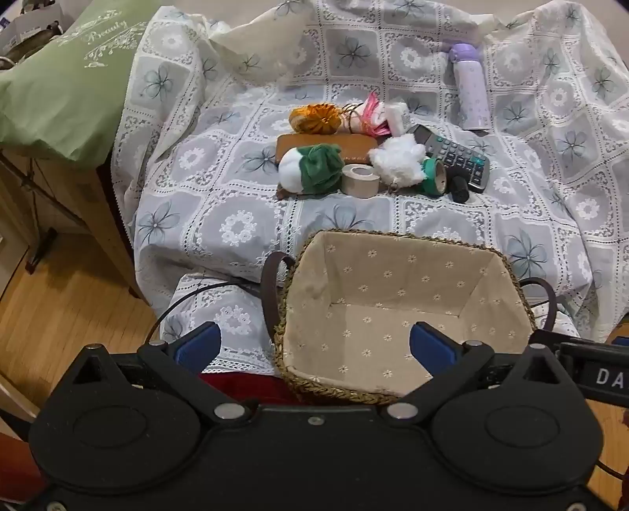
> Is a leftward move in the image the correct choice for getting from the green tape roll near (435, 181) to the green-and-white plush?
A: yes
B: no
A
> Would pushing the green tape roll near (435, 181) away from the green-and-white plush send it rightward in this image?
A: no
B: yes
B
